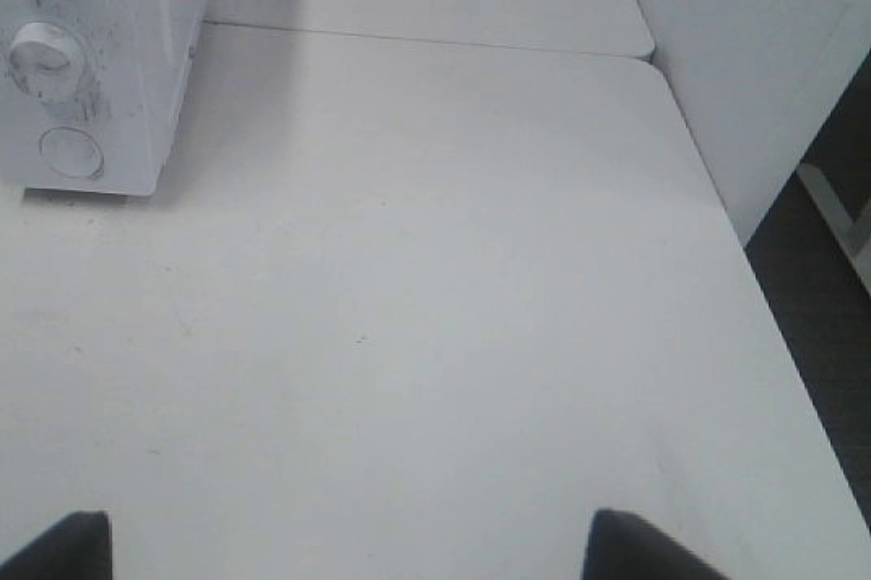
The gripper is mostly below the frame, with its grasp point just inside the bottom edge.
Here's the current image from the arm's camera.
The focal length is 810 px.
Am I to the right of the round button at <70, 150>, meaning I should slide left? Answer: Yes.
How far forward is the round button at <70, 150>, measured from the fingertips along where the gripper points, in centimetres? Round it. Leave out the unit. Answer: 40
